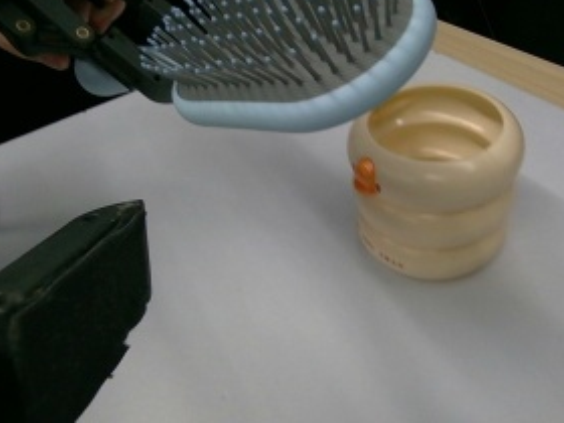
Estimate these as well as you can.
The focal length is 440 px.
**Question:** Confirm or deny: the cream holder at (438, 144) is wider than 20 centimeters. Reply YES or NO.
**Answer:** NO.

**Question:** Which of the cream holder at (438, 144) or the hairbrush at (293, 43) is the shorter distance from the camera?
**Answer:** hairbrush

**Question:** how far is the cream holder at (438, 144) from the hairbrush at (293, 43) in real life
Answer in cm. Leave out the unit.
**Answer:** 19.4

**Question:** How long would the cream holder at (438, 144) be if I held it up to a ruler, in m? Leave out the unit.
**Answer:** 0.125

